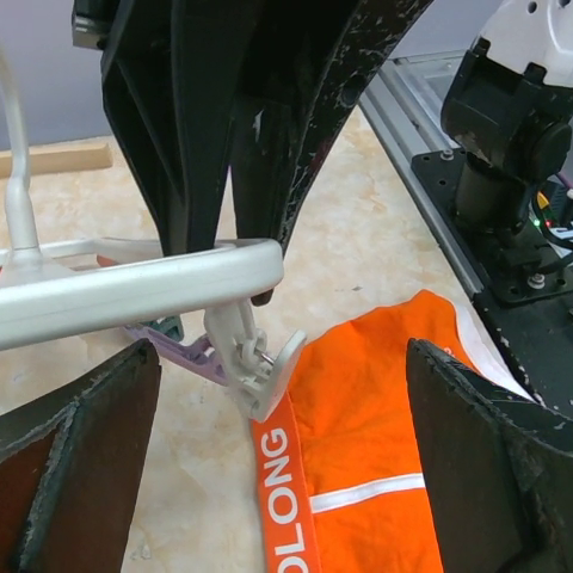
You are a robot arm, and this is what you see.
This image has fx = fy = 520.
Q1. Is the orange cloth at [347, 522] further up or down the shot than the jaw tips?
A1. In the shot, the orange cloth at [347, 522] appears further down.

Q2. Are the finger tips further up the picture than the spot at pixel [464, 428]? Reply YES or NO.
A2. YES.

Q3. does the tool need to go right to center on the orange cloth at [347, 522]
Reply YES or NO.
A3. YES

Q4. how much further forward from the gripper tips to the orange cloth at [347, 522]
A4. Looks like 7 mm.

